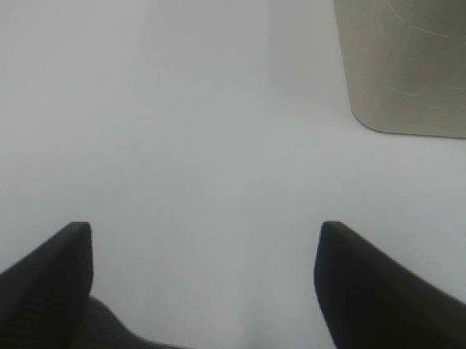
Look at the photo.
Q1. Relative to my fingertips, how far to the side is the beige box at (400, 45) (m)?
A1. My estimate is 0.162 metres to the right.

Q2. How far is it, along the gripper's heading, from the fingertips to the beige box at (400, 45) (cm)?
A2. 23.3 centimetres.

